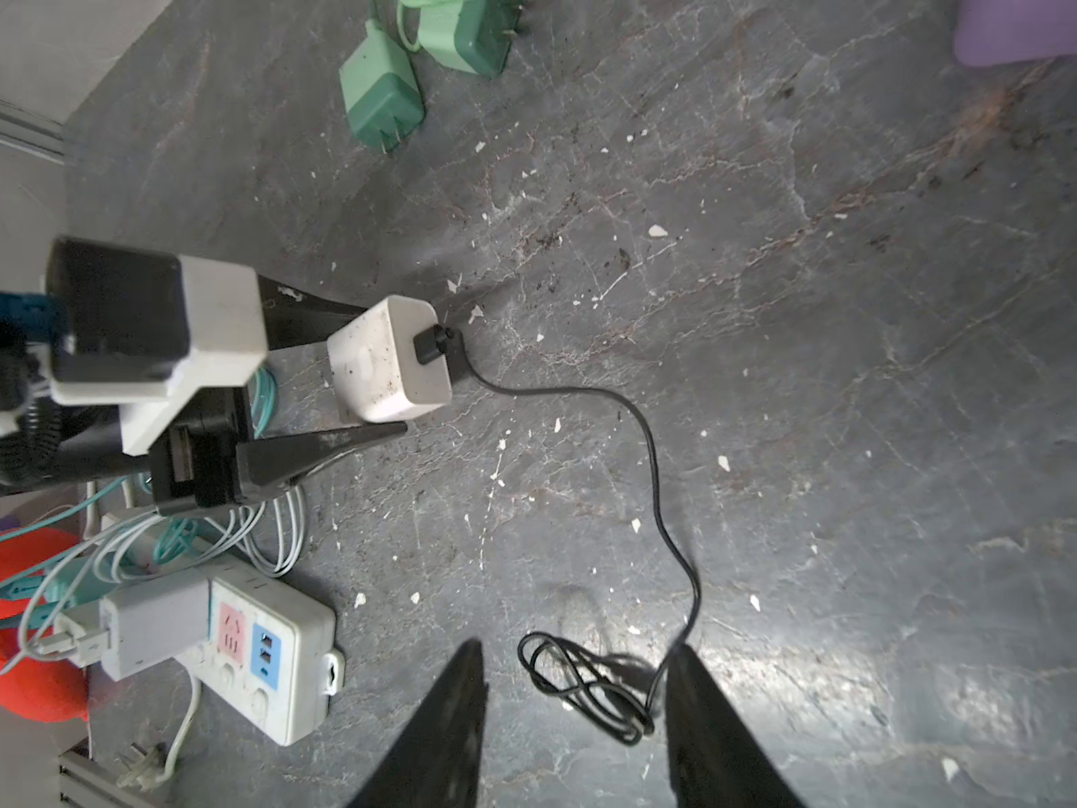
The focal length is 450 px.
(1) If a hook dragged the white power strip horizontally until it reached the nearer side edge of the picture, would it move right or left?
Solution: left
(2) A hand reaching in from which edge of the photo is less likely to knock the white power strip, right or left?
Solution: right
